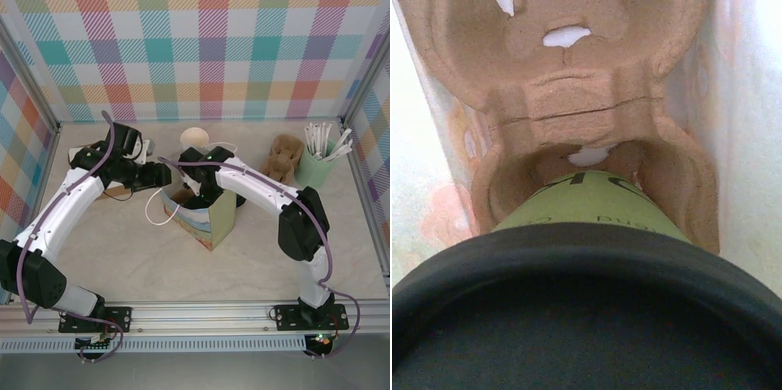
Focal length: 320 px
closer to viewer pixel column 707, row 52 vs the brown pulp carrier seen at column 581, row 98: brown pulp carrier seen at column 581, row 98
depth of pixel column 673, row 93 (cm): 16.9
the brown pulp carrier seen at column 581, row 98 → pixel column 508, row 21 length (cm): 5.7
